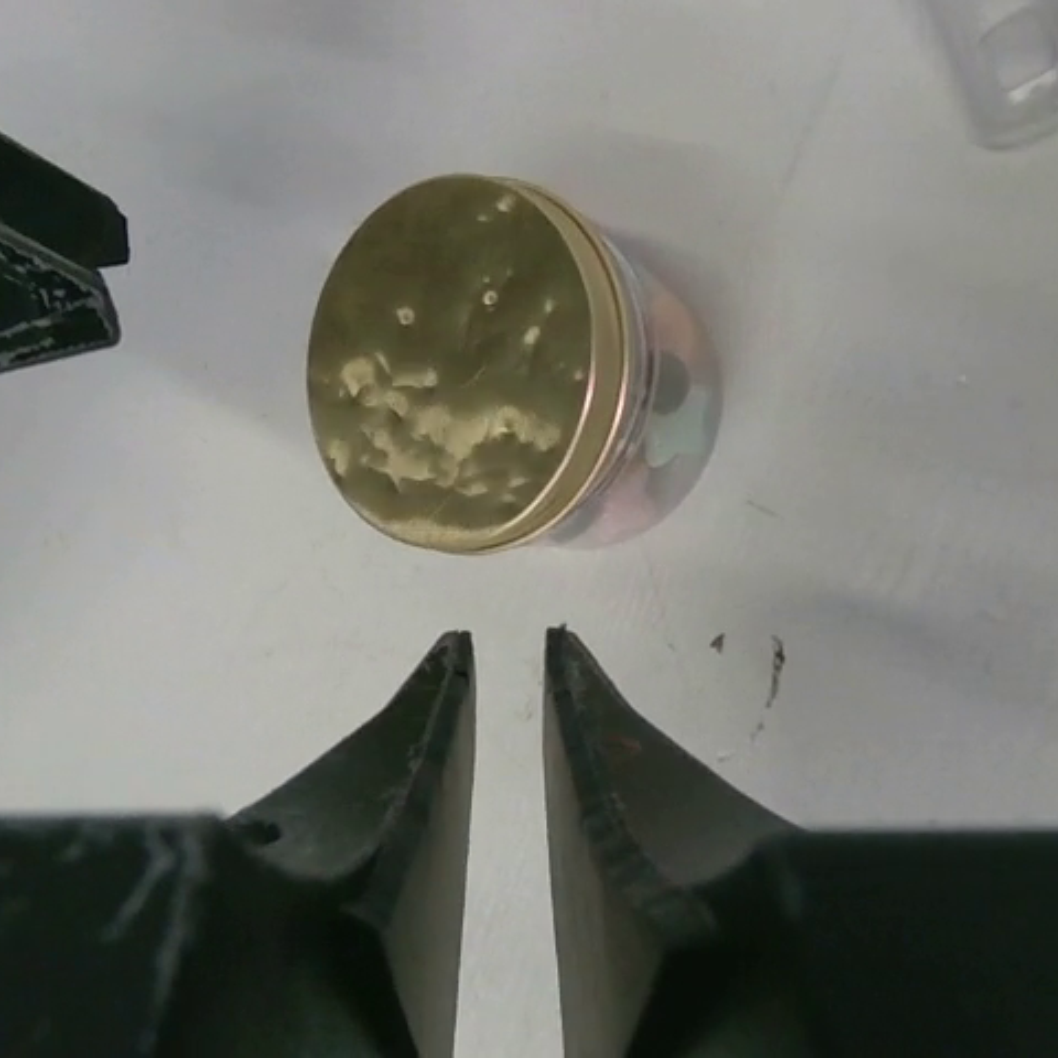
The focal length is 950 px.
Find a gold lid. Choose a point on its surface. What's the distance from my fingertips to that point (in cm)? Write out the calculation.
Where the fingertips would meet: at (508, 651), depth: about 14.9 cm
Gold lid: at (466, 351), depth: about 20.7 cm
Ahead = object depth - fingertip depth = 20.7 - 14.9 = 5.8 cm
Right of the fingertips: about -1.0 cm
Down from the fingertips: about -5.8 cm
Straight-line distance = sqrt(ahead^2 + right^2 + down^2) = sqrt(5.8^2 + (-1.0)^2 + (-5.8)^2) = 8.3 cm
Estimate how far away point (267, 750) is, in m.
0.322
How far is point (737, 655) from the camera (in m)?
0.242
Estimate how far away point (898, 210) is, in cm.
22.9
